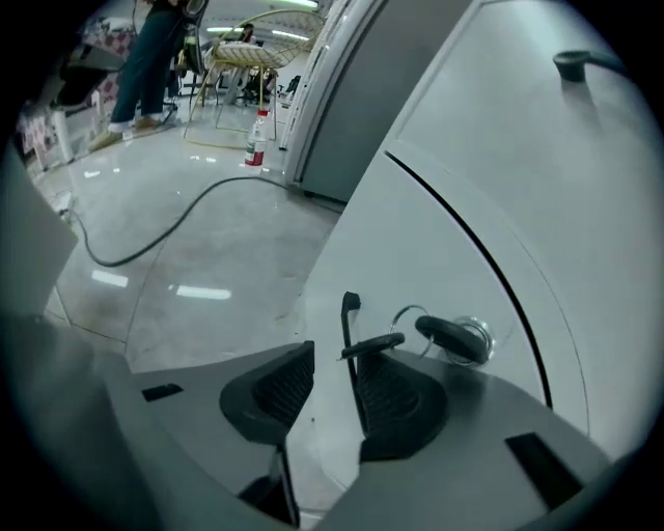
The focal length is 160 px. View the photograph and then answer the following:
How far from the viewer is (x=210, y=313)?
0.208 meters

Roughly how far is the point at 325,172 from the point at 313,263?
295 mm

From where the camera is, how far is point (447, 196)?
0.066 metres

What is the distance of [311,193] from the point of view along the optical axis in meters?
0.519

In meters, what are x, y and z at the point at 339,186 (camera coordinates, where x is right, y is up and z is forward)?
(0.020, 0.261, 0.493)

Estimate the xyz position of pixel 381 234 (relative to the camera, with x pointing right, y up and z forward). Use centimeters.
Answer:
(3.8, 2.3, 12.1)

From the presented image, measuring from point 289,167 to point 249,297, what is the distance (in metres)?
0.374

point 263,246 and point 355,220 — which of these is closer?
point 355,220

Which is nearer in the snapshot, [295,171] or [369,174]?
[369,174]

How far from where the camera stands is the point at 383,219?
12.1 cm

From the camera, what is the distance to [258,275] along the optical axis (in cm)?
28.6

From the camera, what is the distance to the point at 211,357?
6.88 inches

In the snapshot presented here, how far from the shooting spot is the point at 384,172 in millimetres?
125

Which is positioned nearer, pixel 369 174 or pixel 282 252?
pixel 369 174

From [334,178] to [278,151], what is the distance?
510 mm

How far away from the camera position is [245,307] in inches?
9.46

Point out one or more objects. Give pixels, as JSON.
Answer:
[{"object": "ring", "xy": [412, 307]}, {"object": "thin black handle", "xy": [348, 331]}]

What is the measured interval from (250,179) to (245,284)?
401 millimetres
